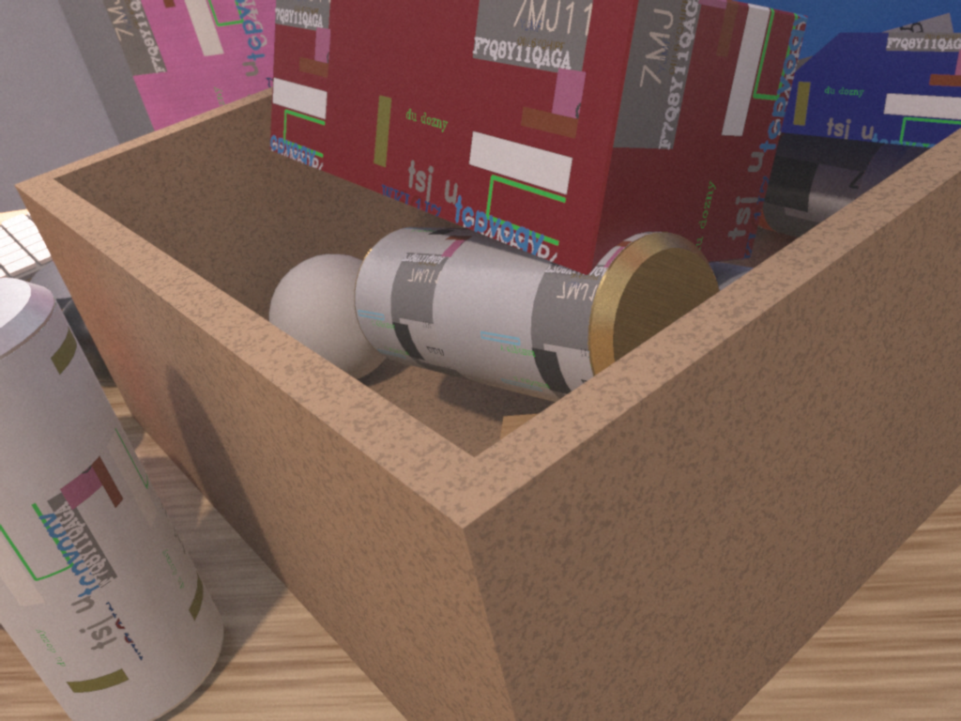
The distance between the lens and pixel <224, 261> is 411 millimeters.
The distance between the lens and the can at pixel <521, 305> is 250 millimeters.
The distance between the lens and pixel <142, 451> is 396 millimeters.
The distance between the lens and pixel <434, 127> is 275 millimeters.
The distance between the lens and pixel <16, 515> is 220 millimeters.
